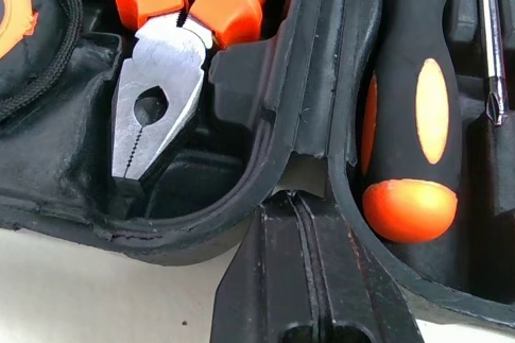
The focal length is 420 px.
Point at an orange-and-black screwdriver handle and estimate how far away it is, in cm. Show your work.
Position in the image: (411, 130)
Edges: (367, 104), (458, 108)
Apparent size = sqrt((458 - 367)^2 + (108 - 104)^2) = 91 px
Real size ≈ 2.3 cm
Depth = focal length * real size / apparent size = 420 * 2.3 / 91 = 10.6 cm
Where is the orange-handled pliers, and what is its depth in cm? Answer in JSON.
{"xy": [166, 54], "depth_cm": 10.9}
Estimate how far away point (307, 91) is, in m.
0.10
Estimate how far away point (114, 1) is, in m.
0.12
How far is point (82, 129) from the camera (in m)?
0.10
